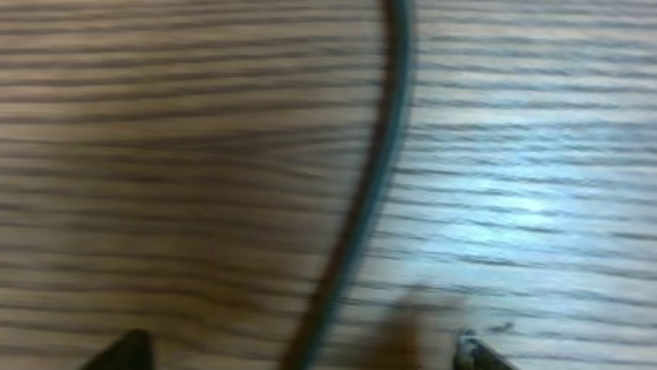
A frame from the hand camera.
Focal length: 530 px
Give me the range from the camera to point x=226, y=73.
The photo places point x=226, y=73 at a depth of 12.4 centimetres.

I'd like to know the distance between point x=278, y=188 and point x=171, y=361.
The estimated distance from point x=171, y=361 to point x=278, y=188 is 4.7 centimetres.

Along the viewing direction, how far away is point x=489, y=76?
The z-distance from the camera to point x=489, y=76 is 12.1 centimetres.

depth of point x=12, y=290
The distance from the camera to point x=12, y=290 is 12.3 centimetres.

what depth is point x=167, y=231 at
Point x=167, y=231 appears at a camera distance of 12.2 centimetres.

